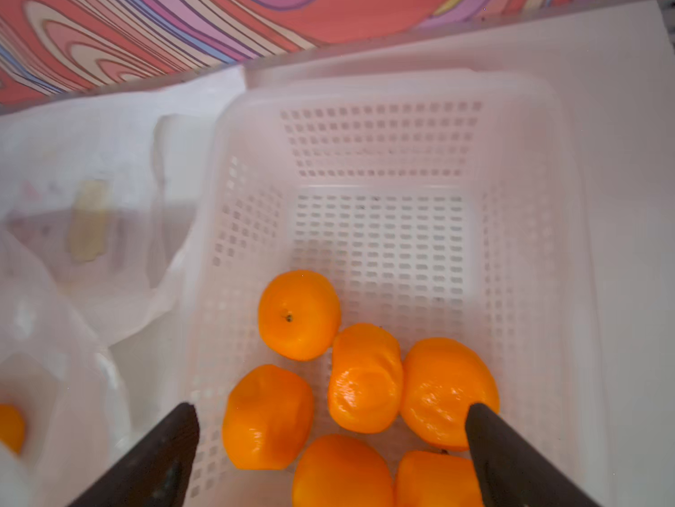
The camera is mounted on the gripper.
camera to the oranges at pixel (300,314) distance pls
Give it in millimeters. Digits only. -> 254
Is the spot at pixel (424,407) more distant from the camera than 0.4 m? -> No
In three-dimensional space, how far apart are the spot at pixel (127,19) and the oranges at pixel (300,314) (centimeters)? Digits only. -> 42.5
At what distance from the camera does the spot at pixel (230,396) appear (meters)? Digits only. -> 0.241
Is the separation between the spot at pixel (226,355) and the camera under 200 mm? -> No
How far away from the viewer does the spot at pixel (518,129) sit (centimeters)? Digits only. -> 22.7
